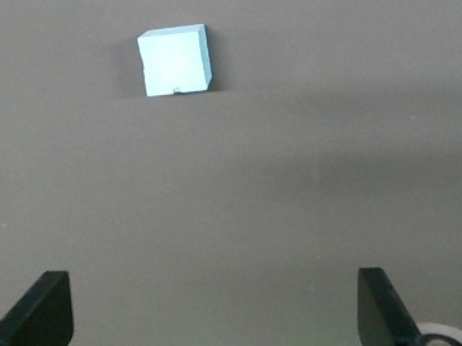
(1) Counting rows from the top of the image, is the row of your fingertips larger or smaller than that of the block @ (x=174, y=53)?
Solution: Larger
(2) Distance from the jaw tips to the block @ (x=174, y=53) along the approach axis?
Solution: 32.0 cm
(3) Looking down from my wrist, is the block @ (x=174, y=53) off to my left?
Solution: Yes
